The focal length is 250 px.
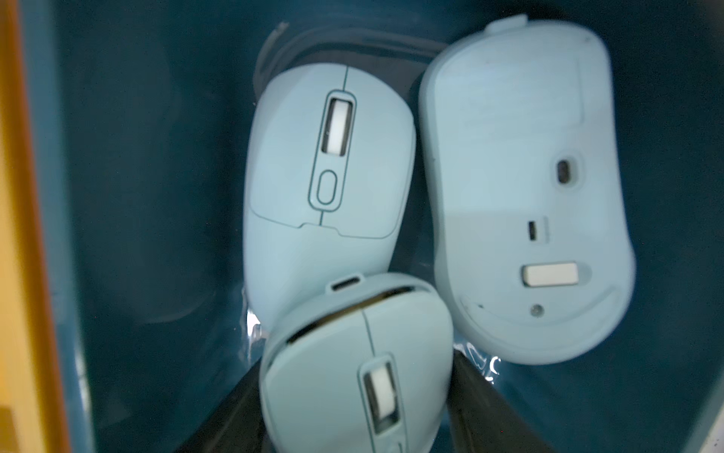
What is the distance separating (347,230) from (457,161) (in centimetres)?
4.4

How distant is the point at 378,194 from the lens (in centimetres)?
8.3

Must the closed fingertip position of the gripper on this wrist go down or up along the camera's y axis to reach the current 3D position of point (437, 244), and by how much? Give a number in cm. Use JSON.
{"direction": "up", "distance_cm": 4.4}

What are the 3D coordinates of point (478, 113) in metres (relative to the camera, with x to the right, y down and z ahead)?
(0.040, -0.034, 0.084)

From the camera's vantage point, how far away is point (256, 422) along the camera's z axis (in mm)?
78

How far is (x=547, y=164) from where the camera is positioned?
3.21 inches

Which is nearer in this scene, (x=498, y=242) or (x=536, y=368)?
(x=498, y=242)

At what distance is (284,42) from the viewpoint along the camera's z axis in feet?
0.311

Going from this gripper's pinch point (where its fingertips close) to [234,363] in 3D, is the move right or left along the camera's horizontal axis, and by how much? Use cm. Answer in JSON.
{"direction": "left", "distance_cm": 6.0}

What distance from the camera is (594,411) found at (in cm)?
9.6

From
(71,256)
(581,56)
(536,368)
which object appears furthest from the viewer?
(536,368)

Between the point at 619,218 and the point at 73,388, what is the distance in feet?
0.505

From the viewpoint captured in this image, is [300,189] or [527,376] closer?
[300,189]

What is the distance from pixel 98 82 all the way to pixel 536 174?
0.376 feet

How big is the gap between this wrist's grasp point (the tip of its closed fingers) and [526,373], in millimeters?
86

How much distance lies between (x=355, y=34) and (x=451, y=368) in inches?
4.58

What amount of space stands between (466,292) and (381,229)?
0.038 metres

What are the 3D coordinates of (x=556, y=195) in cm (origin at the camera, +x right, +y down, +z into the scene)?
(6.4, -0.8, 8.2)

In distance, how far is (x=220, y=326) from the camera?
112 millimetres

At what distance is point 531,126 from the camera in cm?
8.1

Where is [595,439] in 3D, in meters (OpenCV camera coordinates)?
(0.089, 0.075, 0.095)

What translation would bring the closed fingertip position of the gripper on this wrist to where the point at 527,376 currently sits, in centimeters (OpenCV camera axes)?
(8.0, 1.7, 2.6)

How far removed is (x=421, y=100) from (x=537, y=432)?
0.142 metres

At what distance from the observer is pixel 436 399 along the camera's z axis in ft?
0.252

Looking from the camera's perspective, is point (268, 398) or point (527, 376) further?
point (527, 376)

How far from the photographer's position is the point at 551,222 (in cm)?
8.3

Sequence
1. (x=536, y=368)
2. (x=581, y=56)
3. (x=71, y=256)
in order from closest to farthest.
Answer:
(x=71, y=256) < (x=581, y=56) < (x=536, y=368)
